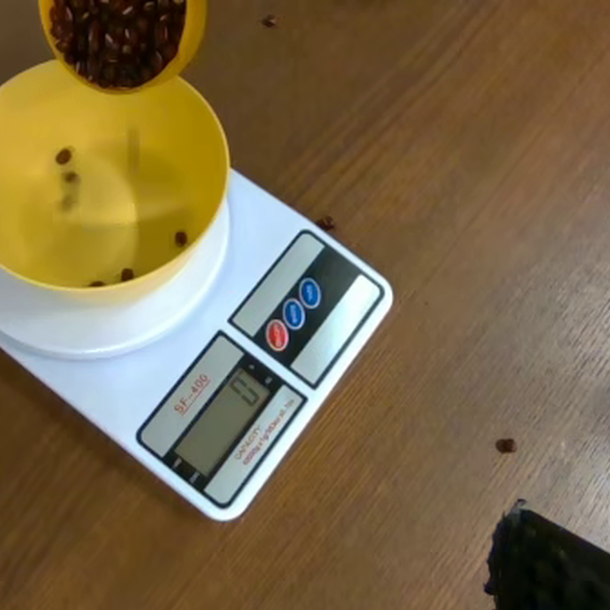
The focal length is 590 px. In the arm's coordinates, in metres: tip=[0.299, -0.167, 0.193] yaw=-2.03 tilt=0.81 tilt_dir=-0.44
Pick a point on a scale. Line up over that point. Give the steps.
Scale: at (200, 369)
Going straight down, the gripper lands at: (232, 540)
Offset right in the picture ≈ -0.016 m
Offset up in the picture ≈ 0.079 m
Picture right, in the arm's axes = (cos(yaw), sin(yaw)) = (cos(-2.03), sin(-2.03)) = (-0.443, -0.896)
Picture up, in the arm's axes = (-sin(yaw), cos(yaw)) = (0.896, -0.443)
Move = offset right · picture right + offset up · picture up = -0.016 · (-0.443, -0.896) + 0.079 · (0.896, -0.443) = (0.078, -0.021) m
New position = tip + move = (0.299, -0.167) + (0.078, -0.021) = (0.377, -0.188) m
Length of the move = √(0.078² + (-0.021)²) = 0.081 m
Lined up already (within 0.02 m)? 0.081 ≥ 0.02, so no
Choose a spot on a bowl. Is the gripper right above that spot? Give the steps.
Bowl: at (91, 171)
Going straight down, the gripper lands at: (232, 540)
Offset right in the picture ≈ -0.073 m
Offset up in the picture ≈ 0.178 m
Picture right, in the arm's axes = (cos(yaw), sin(yaw)) = (cos(-2.03), sin(-2.03)) = (-0.443, -0.896)
Picture up, in the arm's axes = (-sin(yaw), cos(yaw)) = (0.896, -0.443)
Move = offset right · picture right + offset up · picture up = -0.073 · (-0.443, -0.896) + 0.178 · (0.896, -0.443) = (0.192, -0.013) m
New position = tip + move = (0.299, -0.167) + (0.192, -0.013) = (0.491, -0.180) m
Length of the move = √(0.192² + (-0.013)²) = 0.192 m
Lined up (within 0.02 m)? 0.192 ≥ 0.02, so no
